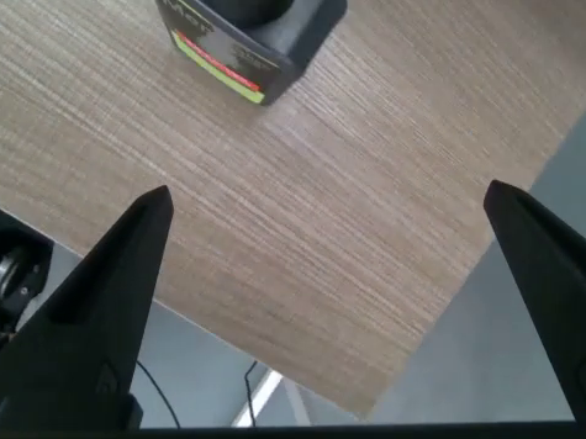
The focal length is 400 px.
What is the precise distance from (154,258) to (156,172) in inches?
5.37

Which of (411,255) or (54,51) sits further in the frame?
(411,255)

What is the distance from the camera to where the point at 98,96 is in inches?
8.77

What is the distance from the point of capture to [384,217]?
273mm

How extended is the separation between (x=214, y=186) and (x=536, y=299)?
187 millimetres

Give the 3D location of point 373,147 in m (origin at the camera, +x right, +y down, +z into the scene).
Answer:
(0.052, -0.047, 0.264)

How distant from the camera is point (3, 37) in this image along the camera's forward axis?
209mm

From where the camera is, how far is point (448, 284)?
282 millimetres

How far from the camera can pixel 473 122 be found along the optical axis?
0.27 meters

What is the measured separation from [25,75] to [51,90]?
0.046 feet

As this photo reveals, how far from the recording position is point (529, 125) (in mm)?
275

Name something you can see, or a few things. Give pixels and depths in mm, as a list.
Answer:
- dark bottle (246, 35): 147 mm

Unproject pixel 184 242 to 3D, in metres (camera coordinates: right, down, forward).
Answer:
(-0.067, 0.014, 0.249)

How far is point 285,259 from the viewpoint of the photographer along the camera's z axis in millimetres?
263

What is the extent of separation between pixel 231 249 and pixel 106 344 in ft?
0.57

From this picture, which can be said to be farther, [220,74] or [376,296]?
[376,296]

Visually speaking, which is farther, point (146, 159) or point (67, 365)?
point (146, 159)

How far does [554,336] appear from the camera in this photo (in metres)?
0.09
